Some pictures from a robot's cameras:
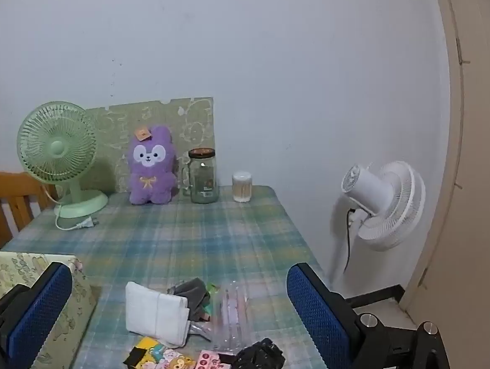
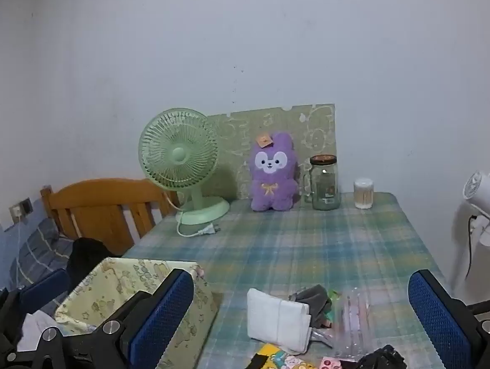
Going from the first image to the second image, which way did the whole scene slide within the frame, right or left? right
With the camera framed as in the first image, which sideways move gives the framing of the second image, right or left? left
